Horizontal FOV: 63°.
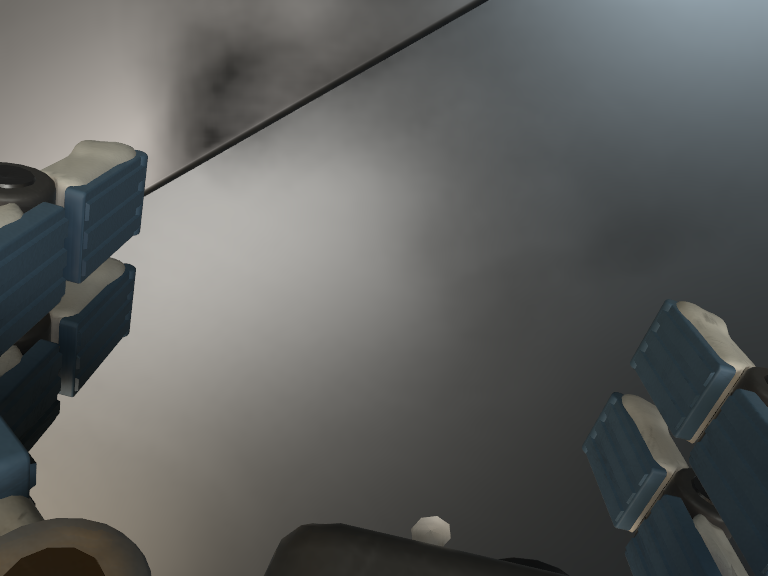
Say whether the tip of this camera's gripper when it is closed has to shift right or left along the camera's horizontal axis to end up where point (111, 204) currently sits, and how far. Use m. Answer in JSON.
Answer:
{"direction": "left", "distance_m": 0.054}

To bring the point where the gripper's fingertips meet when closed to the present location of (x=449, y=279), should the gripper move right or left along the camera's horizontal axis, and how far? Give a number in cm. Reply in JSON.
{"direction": "right", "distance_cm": 2.1}

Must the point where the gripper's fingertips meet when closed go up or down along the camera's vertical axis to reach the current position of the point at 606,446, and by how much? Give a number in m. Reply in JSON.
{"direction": "down", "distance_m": 0.032}

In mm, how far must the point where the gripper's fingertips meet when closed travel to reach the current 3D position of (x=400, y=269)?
64

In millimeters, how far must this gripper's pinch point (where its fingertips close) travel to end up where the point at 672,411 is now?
65

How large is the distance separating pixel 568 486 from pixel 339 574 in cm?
24.5

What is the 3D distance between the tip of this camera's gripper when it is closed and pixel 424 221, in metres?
0.063

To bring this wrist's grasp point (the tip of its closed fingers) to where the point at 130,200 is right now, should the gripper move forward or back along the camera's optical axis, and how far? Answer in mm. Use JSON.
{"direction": "back", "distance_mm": 21}

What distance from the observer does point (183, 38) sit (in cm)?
14.5

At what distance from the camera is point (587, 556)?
270mm

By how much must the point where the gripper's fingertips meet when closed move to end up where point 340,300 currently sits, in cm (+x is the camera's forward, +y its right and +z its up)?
(7.0, -1.6, 0.2)

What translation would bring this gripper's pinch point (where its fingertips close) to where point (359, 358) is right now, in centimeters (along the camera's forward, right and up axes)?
(8.0, -1.0, -2.0)

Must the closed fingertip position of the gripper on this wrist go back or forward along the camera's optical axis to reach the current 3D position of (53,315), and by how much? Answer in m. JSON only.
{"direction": "back", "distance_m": 0.028}

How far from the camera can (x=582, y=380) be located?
0.229m

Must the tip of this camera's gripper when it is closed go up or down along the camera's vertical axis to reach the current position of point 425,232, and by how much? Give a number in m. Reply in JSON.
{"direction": "up", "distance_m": 0.025}

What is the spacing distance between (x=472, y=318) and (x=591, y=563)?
0.444 feet

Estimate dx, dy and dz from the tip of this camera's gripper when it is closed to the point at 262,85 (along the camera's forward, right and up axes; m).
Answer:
(-0.001, -0.030, 0.055)

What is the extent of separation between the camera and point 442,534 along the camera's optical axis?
0.036 metres

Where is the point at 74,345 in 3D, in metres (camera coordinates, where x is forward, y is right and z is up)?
(0.124, -0.062, -0.011)

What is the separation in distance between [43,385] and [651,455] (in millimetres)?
125
